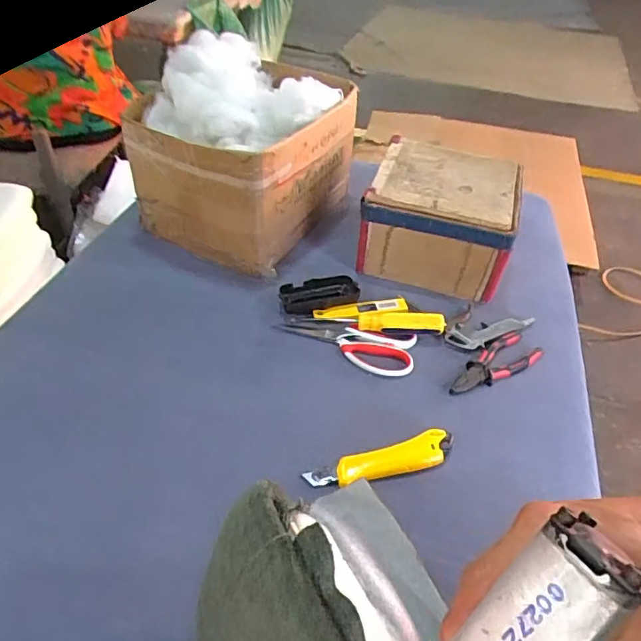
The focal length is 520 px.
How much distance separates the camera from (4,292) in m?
1.480

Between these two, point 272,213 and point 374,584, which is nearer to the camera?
point 374,584

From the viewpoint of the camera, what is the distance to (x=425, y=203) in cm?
72.9

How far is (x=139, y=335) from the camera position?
67.1 centimetres

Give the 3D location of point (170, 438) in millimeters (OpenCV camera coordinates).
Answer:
(-162, 127, 566)

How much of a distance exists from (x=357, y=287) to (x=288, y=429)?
0.254 metres

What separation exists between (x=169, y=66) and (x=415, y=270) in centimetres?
46.3

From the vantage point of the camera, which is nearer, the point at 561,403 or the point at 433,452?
the point at 433,452

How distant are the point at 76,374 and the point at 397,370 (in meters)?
0.393

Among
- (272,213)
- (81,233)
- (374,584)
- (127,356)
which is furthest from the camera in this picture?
(81,233)

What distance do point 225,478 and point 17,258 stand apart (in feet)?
4.078

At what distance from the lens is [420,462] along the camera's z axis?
56.3cm

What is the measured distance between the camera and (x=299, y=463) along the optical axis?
22.20 inches

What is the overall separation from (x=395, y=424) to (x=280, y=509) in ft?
0.931

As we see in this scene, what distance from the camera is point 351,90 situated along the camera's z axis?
81.5 centimetres

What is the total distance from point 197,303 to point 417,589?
19.27 inches

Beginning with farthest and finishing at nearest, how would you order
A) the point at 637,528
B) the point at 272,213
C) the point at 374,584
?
the point at 272,213 → the point at 374,584 → the point at 637,528

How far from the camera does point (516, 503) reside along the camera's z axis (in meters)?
0.561

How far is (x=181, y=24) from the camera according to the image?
206.7cm

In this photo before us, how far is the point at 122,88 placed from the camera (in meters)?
1.791

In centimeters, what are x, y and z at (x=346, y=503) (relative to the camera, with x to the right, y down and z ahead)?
(1.7, 12.1, 34.7)

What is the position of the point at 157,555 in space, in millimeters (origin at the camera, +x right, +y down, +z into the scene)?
(-152, 220, 491)

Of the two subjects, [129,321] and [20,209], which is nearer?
[129,321]
